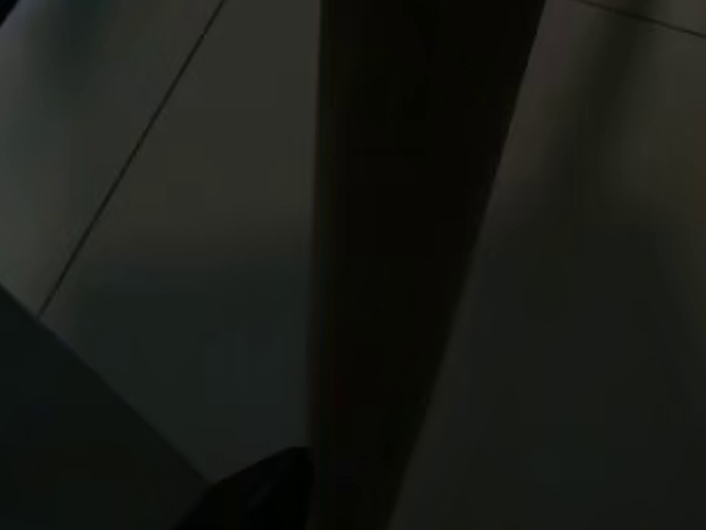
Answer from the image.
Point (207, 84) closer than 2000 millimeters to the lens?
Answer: Yep
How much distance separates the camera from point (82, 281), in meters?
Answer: Around 0.803 meters.
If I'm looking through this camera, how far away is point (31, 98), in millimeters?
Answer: Depth: 883 millimeters.
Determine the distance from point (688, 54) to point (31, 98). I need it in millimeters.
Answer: They're about 589 millimeters apart.
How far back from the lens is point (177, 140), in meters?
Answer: Its depth is about 0.852 meters.
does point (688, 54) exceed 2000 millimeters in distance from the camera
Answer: Nope
